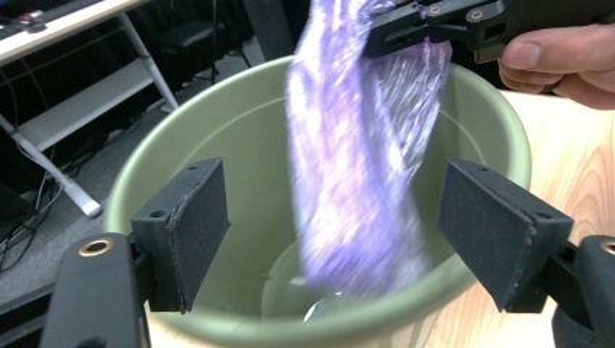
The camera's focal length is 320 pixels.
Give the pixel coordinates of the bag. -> (356, 167)
